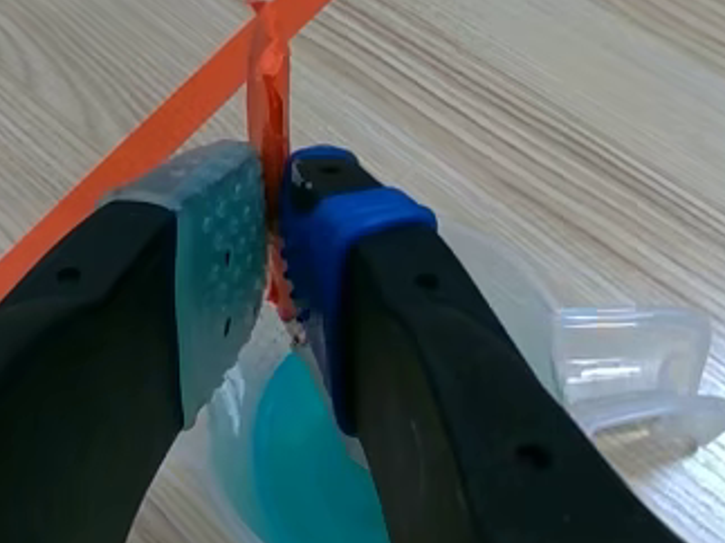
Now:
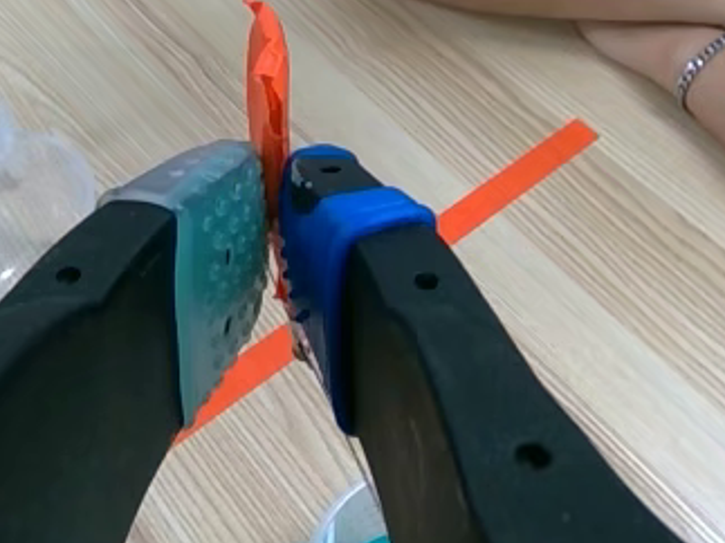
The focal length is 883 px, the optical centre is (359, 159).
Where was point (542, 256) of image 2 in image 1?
out of view
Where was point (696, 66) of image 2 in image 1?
out of view
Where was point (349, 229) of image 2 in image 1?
on the gripper
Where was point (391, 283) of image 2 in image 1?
on the gripper
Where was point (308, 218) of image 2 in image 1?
on the gripper
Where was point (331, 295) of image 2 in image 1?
on the gripper
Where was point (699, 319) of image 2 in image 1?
out of view
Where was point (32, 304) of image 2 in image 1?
on the gripper
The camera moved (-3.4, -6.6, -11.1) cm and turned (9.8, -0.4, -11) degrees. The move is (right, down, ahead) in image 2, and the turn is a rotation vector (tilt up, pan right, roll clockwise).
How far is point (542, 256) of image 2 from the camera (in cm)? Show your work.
In image 1: out of view, so can't triangulate
Depth by eye ≈ 49.2 cm
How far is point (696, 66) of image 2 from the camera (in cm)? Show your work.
In image 1: out of view, so can't triangulate
Depth by eye ≈ 52.5 cm
